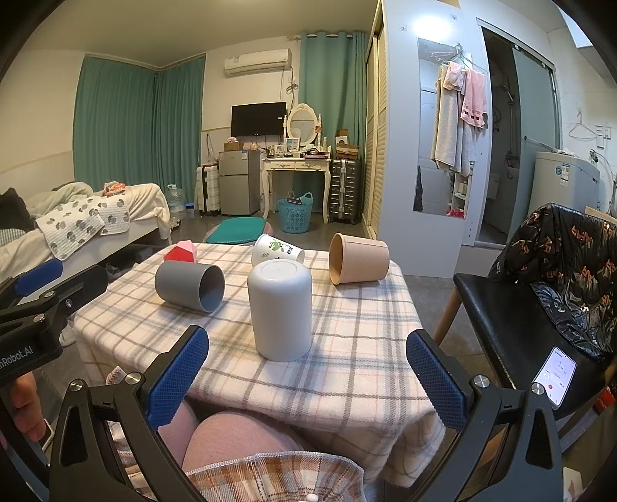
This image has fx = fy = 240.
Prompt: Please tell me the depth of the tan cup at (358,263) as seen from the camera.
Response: 0.377 meters

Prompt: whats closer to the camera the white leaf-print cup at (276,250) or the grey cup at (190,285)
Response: the grey cup

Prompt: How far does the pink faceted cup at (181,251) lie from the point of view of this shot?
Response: 0.399 meters

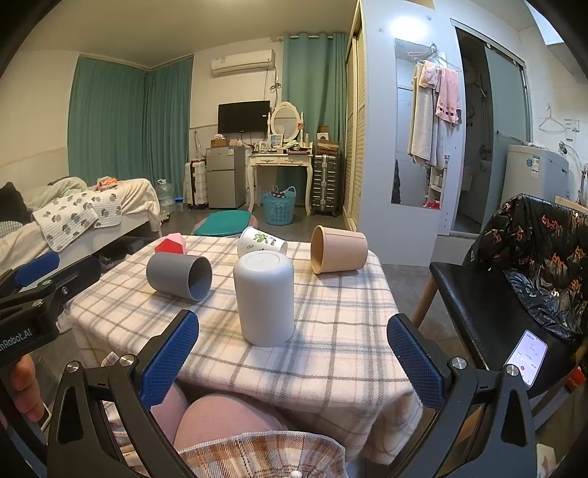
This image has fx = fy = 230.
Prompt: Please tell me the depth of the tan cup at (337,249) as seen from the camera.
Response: 0.381 meters

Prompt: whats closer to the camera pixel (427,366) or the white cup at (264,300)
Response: pixel (427,366)

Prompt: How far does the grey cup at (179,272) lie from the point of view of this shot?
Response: 0.302 meters

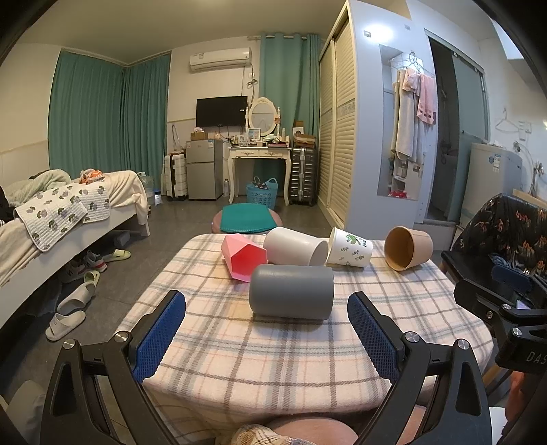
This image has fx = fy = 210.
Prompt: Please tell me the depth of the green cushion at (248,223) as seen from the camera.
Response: 0.701 meters

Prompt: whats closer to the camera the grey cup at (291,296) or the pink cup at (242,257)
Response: the grey cup

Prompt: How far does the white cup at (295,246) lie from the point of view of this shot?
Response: 0.335 meters

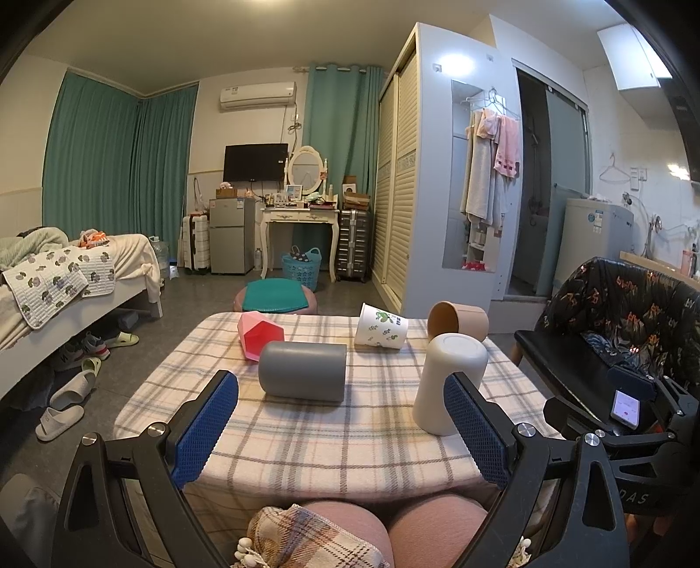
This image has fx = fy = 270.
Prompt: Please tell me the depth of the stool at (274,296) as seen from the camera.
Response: 0.784 meters

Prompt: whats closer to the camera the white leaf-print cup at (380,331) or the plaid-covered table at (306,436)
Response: the plaid-covered table

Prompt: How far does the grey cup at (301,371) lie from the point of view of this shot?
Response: 0.290 meters

